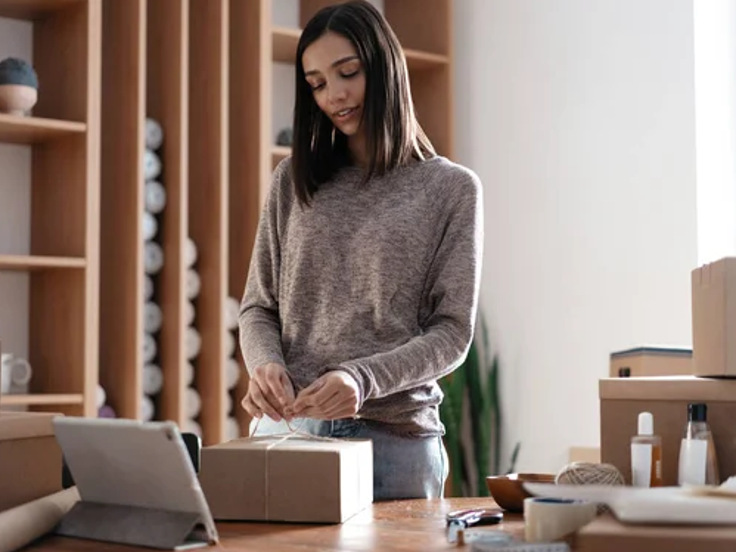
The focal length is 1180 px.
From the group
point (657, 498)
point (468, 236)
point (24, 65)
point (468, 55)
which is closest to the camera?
point (657, 498)

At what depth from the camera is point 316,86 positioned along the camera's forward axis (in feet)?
6.79

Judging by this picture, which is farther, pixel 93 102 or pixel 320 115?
pixel 93 102

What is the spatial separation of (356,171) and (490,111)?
87.4 inches

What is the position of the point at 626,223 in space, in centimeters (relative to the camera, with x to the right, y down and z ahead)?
(80, -16, 369)

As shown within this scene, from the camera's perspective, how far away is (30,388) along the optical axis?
3.58 m

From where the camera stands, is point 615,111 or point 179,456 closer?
point 179,456

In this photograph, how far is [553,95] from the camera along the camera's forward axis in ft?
13.0

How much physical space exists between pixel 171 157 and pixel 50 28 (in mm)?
548

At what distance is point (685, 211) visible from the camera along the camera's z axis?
3520mm

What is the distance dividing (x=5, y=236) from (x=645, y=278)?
1.97 metres

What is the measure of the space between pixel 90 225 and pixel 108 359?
0.46 meters

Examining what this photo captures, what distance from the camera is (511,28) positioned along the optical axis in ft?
13.6

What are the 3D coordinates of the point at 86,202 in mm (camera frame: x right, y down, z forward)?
(-823, -213, 3444)

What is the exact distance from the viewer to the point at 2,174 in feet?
11.9

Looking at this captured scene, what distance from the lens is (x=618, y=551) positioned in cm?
113

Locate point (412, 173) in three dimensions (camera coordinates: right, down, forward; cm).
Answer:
(8, -18, 204)

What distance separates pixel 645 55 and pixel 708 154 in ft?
1.22

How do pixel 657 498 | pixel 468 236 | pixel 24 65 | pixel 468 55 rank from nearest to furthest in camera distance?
pixel 657 498, pixel 468 236, pixel 24 65, pixel 468 55

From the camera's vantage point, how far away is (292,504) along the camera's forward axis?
1530mm

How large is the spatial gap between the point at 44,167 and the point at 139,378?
72 centimetres

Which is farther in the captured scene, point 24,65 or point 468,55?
point 468,55

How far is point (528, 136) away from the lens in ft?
13.3
